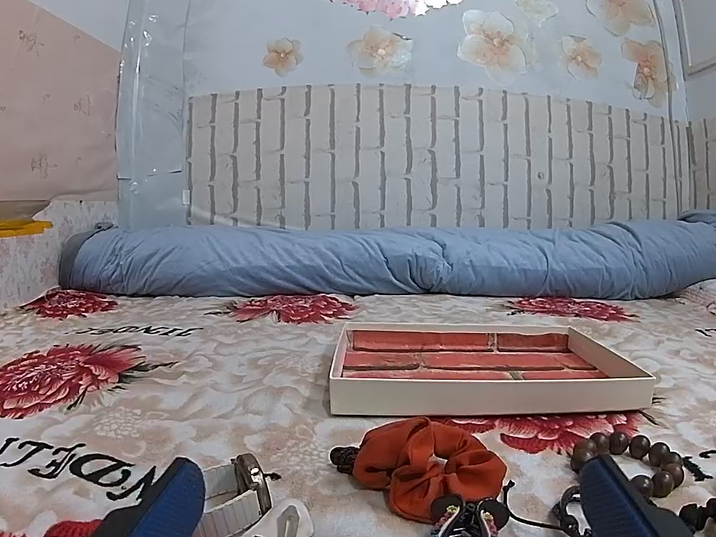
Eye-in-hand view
Question: Not the length, the width: how wide is the orange scrunchie? Use centimetres. Reply in plain English.
Answer: 9.1 centimeters, roughly.

Question: What's the distance from my viewpoint to the white-strapped watch? Use centimetres. Reply in plain English.
Answer: Maybe 28.2 centimeters.

